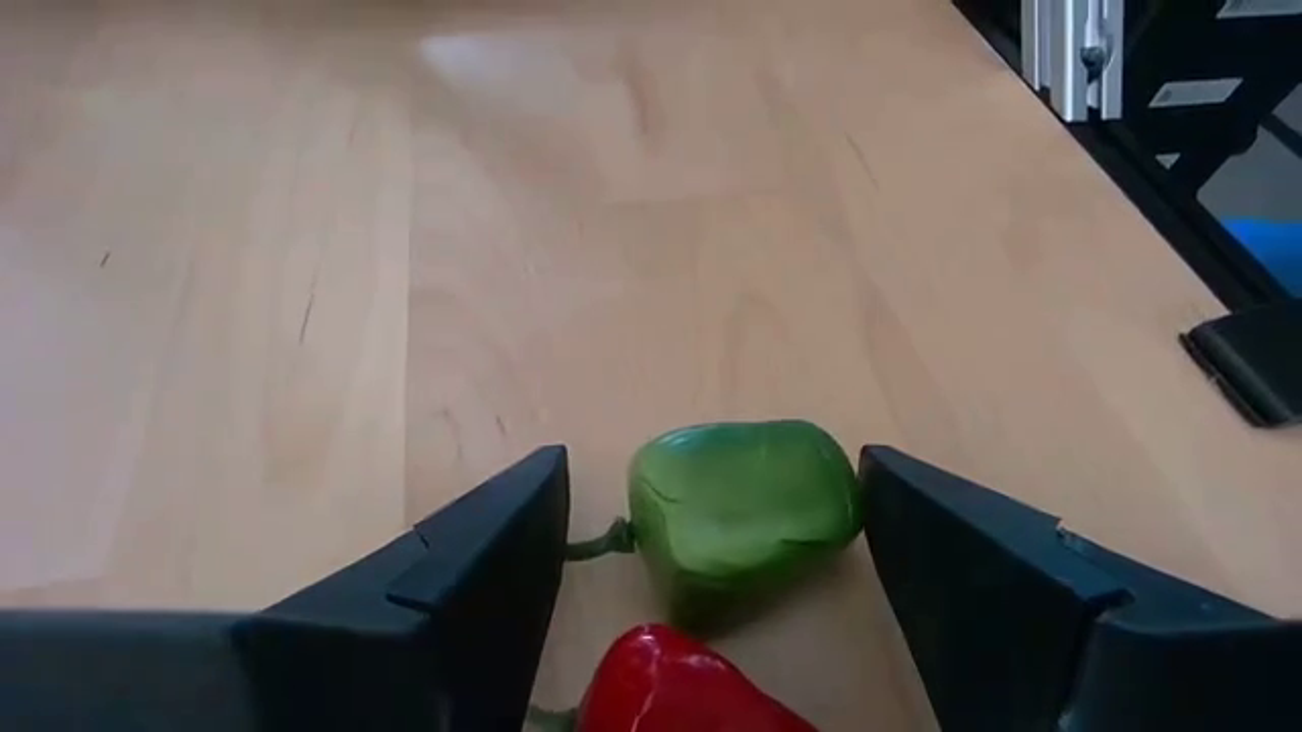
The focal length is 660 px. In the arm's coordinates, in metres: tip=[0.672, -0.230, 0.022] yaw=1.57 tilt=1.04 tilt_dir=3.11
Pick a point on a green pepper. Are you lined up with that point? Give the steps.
Green pepper: at (743, 505)
Going straight down, the gripper lands at: (717, 487)
Error right in the image ≈ 0.002 m
Error up in the image ≈ -0.009 m
Image right, in the arm's axes = (cos(yaw), sin(yaw)) = (cos(1.57), sin(1.57)) = (0.001, 1.000)
Image up, in the arm's axes = (-sin(yaw), cos(yaw)) = (-1.000, 0.001)
Move = error right × image right + error up × image up = 0.002 × (0.001, 1.000) + (-0.009) × (-1.000, 0.001) = (0.009, 0.002) m
New position = tip + move = (0.672, -0.230) + (0.009, 0.002) = (0.681, -0.228) m
Length of the move = √(0.009² + 0.002²) = 0.009 m
Lined up (within 0.02 m)? 0.009 < 0.02, so yes
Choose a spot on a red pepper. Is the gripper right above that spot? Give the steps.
Red pepper: at (682, 688)
Going straight down, the gripper lands at: (717, 487)
Error right in the image ≈ -0.008 m
Error up in the image ≈ -0.034 m
Image right, in the arm's axes = (cos(yaw), sin(yaw)) = (cos(1.57), sin(1.57)) = (0.001, 1.000)
Image up, in the arm's axes = (-sin(yaw), cos(yaw)) = (-1.000, 0.001)
Move = error right × image right + error up × image up = -0.008 × (0.001, 1.000) + (-0.034) × (-1.000, 0.001) = (0.034, -0.008) m
New position = tip + move = (0.672, -0.230) + (0.034, -0.008) = (0.706, -0.238) m
Length of the move = √(0.034² + (-0.008)²) = 0.035 m
Lined up (within 0.02 m)? 0.035 ≥ 0.02, so no
